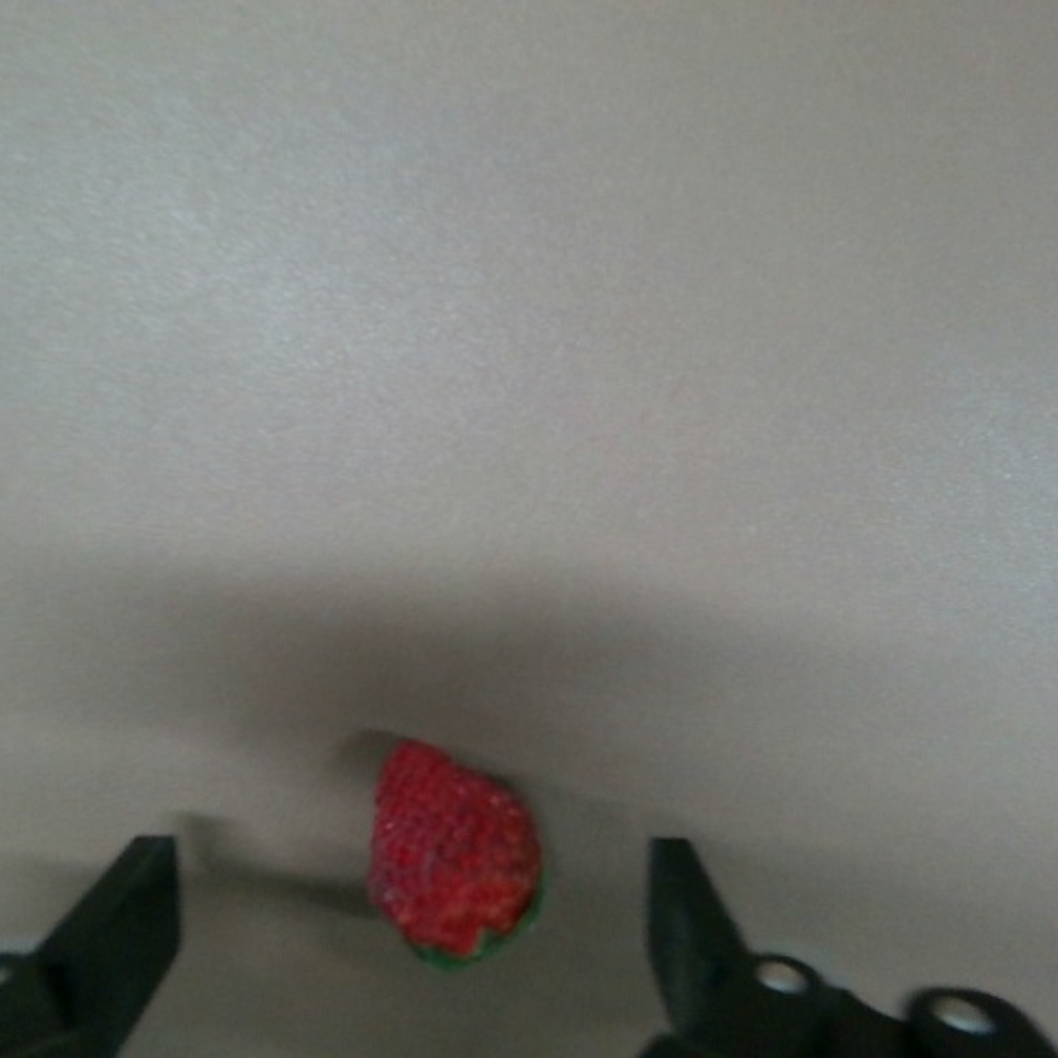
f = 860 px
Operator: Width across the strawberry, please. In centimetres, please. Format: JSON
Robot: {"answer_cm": 2.9}
